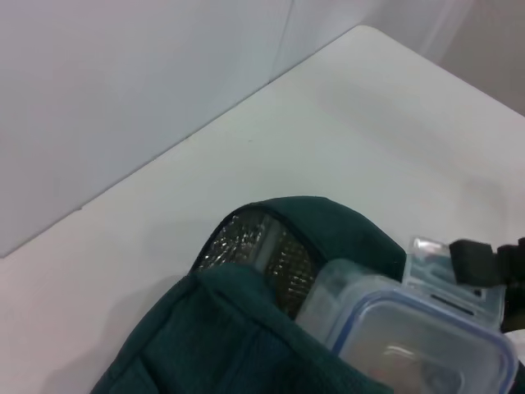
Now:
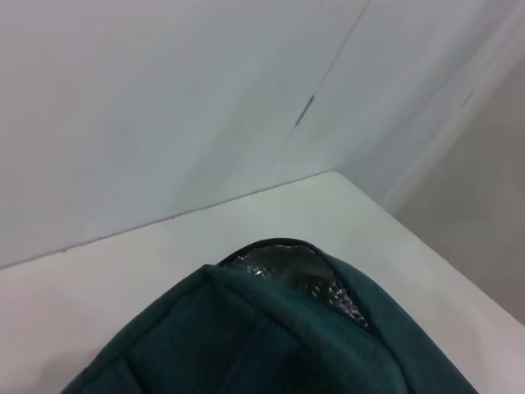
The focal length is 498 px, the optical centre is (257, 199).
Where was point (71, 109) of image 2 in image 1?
[11, 99]
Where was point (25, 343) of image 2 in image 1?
[60, 311]
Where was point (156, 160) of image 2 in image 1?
[135, 103]
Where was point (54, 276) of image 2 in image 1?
[74, 237]
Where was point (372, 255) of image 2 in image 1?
[408, 120]
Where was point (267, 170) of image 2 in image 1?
[275, 58]
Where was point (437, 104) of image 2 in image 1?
out of view
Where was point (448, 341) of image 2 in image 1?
[498, 198]
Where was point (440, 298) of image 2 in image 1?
[491, 149]
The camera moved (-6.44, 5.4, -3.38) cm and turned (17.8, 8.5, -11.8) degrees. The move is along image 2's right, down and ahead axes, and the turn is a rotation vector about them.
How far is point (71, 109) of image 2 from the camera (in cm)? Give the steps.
In image 1: (11, 99)
Lens distortion: small
Without the rotation = (11, 99) rotated by (-17.8, -8.5, 11.8) degrees = (-67, 194)
Disparity in x = -67 − 71 = -138 px
Pixels from centre = -67 − 257 = -324 px
Depth = (focal length × move right − pixels from centre × move ahead) ÷ disparity = (498 × (-6.44) − (-324) × (-3.38)) ÷ (-138) = (-3207.12 − 1095.12) ÷ (-138) = -4302.24 ÷ (-138) = 31.2 cm
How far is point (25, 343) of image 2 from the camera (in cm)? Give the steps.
In image 1: (60, 311)
Lens distortion: small
Without the rotation = (60, 311) rotated by (-17.8, -8.5, 11.8) degrees = (-104, 445)
Disparity in x = -104 − 25 = -129 px
Pixels from centre = -104 − 257 = -361 px
Depth = (focal length × move right − pixels from centre × move ahead) ÷ disparity = (498 × (-6.44) − (-361) × (-3.38)) ÷ (-129) = (-3207.12 − 1220.18) ÷ (-129) = -4427.3 ÷ (-129) = 34.3 cm
